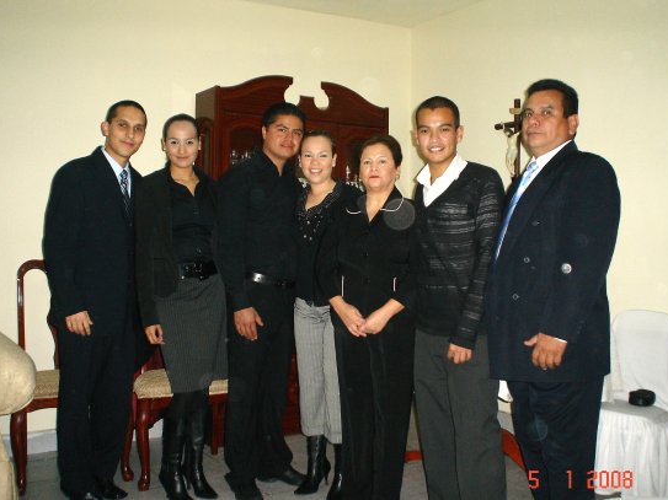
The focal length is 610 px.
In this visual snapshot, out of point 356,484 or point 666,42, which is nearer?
point 356,484

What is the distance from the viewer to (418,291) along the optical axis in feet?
7.35

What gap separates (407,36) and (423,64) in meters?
0.29

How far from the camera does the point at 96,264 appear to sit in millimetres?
2528

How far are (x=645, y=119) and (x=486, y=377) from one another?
1.71m

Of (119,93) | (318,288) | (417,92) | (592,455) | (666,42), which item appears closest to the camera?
(592,455)

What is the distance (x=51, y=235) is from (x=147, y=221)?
40 centimetres

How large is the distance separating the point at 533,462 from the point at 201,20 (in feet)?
10.4

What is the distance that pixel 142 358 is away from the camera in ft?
9.49

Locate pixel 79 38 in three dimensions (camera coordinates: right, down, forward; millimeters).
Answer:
(-1455, -1209, 3482)

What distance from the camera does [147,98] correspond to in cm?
369

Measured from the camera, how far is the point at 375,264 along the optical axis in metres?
2.24

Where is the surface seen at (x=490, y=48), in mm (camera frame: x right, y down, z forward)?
(989, -1277, 3866)

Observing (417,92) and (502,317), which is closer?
(502,317)

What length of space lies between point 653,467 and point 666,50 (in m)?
1.89

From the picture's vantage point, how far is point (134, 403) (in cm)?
308

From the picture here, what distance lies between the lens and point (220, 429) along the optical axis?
10.9 feet

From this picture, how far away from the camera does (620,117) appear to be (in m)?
3.10

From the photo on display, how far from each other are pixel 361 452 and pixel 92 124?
8.07 ft

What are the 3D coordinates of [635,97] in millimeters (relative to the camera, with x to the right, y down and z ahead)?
(1494, -756, 3028)

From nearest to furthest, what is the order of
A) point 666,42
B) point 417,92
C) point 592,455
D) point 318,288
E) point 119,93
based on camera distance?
point 592,455, point 318,288, point 666,42, point 119,93, point 417,92

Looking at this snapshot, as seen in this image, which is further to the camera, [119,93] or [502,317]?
[119,93]

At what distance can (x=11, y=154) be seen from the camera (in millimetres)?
3350
